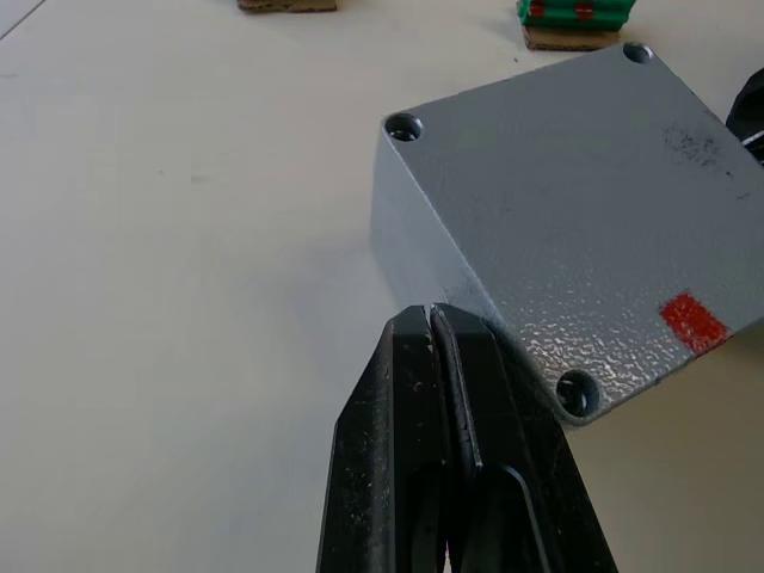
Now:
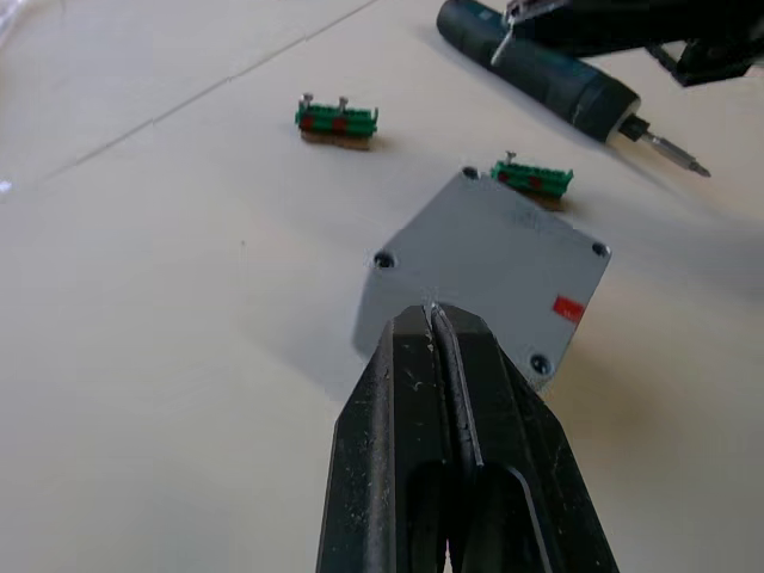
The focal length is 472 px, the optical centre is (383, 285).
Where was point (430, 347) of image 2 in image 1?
on the gripper
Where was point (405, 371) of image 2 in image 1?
on the gripper
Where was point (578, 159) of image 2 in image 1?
out of view
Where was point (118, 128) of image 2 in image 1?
out of view
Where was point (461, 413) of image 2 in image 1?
on the gripper
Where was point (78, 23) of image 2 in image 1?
out of view
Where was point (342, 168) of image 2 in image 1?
[307, 44]
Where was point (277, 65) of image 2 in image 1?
out of view
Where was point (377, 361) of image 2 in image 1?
on the gripper
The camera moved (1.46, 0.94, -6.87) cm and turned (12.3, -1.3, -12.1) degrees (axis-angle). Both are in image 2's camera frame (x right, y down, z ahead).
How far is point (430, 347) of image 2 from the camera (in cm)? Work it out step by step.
Same point in image 1: it moves with the camera, so can't triangulate
Depth ~ 7.4 cm
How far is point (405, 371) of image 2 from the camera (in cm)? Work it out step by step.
Same point in image 1: it moves with the camera, so can't triangulate
Depth ~ 6.8 cm
